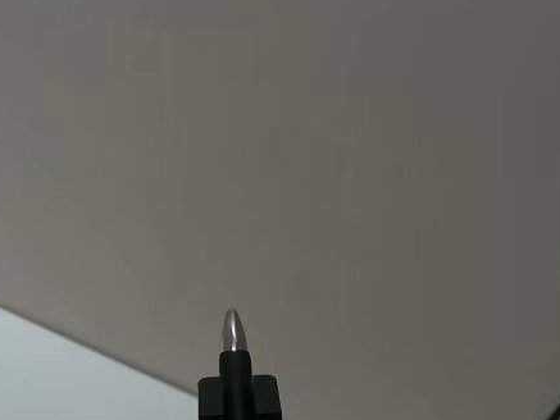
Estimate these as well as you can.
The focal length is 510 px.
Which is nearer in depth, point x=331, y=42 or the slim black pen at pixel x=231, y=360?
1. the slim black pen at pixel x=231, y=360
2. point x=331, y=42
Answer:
1
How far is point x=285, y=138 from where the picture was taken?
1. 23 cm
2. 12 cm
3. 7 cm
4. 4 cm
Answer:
1
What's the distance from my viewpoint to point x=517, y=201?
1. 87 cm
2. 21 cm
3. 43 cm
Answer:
2
